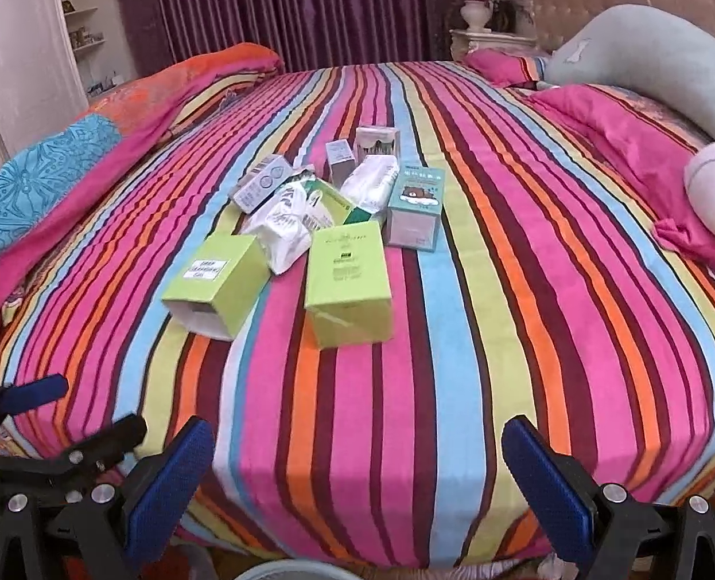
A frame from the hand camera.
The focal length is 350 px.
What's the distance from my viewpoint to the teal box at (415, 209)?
29.1 cm
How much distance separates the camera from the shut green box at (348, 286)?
22.8 cm
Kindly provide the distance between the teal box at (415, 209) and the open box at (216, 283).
17.1 cm
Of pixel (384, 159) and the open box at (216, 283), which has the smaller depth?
the open box at (216, 283)
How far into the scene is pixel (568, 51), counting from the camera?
67.3 cm
